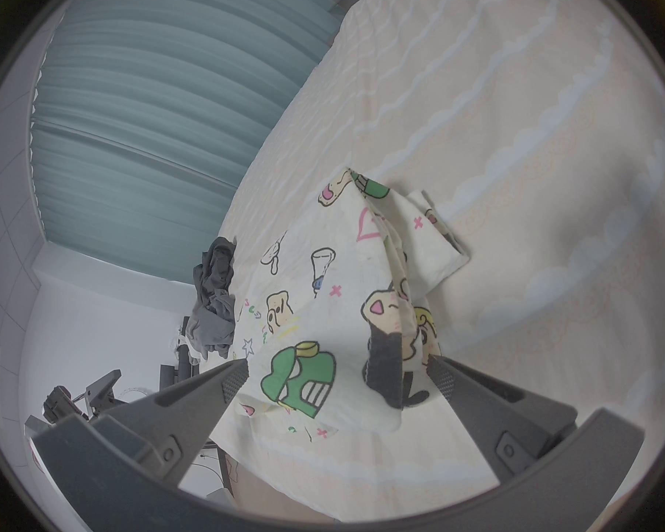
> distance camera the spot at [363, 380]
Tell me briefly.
Depth: 7.7 centimetres.
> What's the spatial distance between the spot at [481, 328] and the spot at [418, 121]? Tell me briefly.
Approximately 18.1 centimetres.
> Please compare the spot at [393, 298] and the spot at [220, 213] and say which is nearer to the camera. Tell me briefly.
the spot at [393, 298]
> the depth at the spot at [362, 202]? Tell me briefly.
10.7 centimetres or so.
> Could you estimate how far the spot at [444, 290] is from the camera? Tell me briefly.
Somewhere near 10.5 centimetres.
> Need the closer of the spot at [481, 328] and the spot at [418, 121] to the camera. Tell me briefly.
Should be the spot at [481, 328].
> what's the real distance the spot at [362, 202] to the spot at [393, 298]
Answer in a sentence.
That's roughly 5.7 centimetres.
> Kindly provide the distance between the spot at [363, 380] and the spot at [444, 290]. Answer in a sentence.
I'd say 7.1 centimetres.
